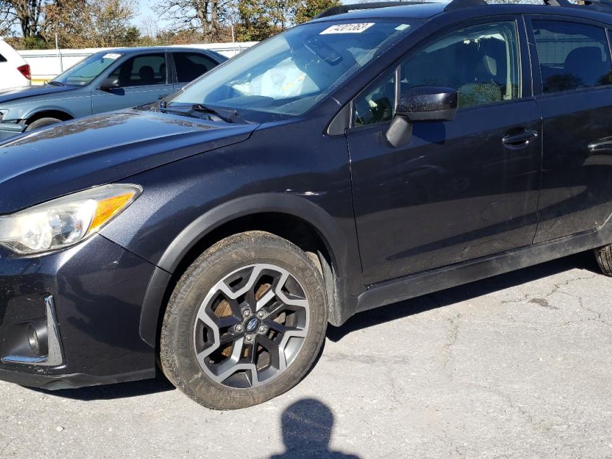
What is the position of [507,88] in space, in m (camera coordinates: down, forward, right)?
(-0.78, 3.83, 1.11)

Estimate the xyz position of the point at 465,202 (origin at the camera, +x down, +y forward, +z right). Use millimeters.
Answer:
(-140, 3620, 834)

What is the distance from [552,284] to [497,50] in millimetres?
1781

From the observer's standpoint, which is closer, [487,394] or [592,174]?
[487,394]

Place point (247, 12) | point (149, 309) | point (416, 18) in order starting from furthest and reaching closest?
point (247, 12)
point (416, 18)
point (149, 309)

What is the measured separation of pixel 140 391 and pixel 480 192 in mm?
1993

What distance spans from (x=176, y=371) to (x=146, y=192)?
77 centimetres

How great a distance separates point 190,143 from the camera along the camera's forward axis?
3.06 metres

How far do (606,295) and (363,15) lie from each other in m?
2.40

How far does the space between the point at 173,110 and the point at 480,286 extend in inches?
93.5

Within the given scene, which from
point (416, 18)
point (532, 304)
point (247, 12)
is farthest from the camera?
point (247, 12)

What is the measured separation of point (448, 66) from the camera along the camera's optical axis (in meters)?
3.68

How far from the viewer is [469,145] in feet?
11.8

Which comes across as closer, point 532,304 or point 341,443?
point 341,443

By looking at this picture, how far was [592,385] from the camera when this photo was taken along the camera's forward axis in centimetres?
335

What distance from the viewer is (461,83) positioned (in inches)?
146

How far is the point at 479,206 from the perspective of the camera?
12.1 feet

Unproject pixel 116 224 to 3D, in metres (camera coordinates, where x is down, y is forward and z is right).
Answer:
(-0.02, 2.76, -0.74)

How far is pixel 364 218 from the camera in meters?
3.31

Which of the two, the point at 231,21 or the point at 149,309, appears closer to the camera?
the point at 149,309

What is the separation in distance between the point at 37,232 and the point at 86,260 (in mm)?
247

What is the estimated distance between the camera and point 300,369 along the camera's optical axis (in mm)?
3283

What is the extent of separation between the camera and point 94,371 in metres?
2.84
